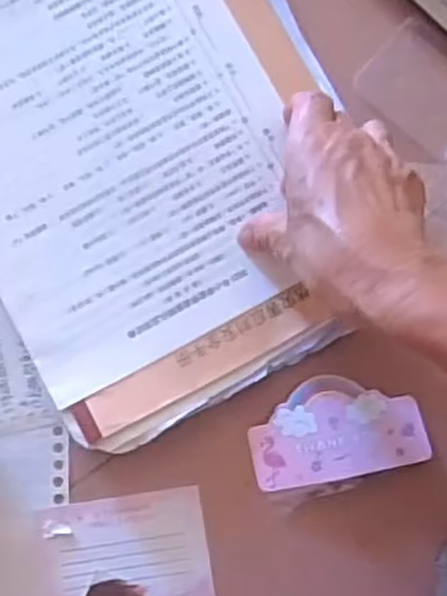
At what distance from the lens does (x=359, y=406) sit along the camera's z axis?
430 millimetres

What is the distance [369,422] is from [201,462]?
9.7 cm

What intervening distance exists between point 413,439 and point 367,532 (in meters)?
0.058

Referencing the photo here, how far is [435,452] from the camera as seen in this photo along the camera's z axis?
43.1cm

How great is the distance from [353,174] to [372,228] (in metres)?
0.031

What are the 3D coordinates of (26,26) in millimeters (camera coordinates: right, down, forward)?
(-115, -158, 439)

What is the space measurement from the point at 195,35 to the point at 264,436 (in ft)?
0.763

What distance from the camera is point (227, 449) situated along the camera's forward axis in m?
0.436

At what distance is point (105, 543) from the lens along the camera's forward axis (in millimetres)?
419

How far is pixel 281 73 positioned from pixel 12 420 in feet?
0.830

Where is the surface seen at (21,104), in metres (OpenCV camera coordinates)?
(-0.117, -0.112, 0.435)

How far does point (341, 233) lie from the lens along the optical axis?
33.3 centimetres

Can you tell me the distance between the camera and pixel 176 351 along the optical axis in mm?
420

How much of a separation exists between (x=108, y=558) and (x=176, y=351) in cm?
12.2

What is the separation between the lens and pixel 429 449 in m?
0.424

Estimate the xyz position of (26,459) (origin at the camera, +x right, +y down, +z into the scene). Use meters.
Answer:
(-0.112, 0.092, 0.422)

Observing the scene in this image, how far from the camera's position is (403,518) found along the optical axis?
1.407ft

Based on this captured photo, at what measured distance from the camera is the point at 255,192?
0.435 metres
